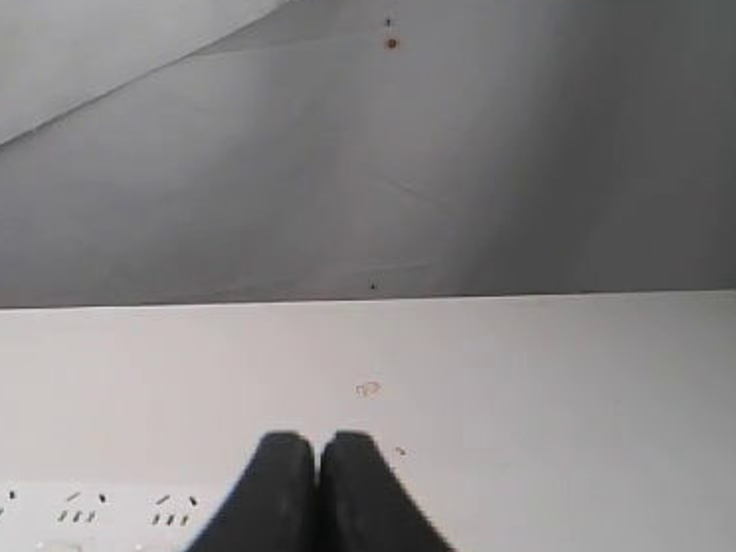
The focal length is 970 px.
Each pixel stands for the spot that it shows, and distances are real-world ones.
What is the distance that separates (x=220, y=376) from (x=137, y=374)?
5.2cm

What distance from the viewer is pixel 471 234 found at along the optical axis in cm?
95.9

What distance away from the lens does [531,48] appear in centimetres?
89.0

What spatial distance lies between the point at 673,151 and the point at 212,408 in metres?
0.564

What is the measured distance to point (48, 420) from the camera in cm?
54.4

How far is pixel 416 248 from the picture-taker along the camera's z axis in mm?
962

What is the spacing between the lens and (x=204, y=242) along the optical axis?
3.097 feet

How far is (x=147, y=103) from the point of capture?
881 millimetres

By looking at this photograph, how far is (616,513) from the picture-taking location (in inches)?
18.70

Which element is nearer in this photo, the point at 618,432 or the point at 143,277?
the point at 618,432

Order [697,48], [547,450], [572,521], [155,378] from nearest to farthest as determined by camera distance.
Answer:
[572,521]
[547,450]
[155,378]
[697,48]

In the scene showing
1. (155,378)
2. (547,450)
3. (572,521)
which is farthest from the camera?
(155,378)

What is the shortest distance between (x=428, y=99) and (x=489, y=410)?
416mm

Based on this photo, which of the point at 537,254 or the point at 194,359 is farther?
the point at 537,254

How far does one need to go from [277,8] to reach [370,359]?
1.260 ft

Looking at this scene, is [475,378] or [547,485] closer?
[547,485]

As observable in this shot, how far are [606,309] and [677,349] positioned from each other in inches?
2.67

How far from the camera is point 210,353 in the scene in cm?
62.3

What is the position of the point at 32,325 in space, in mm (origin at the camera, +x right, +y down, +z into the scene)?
(-231, 34, 661)

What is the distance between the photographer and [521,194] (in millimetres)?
945

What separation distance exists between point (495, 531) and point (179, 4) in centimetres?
56.7

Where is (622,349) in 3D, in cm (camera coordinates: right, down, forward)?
(16.1, 4.7, 63.3)

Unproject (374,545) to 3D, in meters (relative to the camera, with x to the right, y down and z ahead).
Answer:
(0.001, 0.024, 0.088)
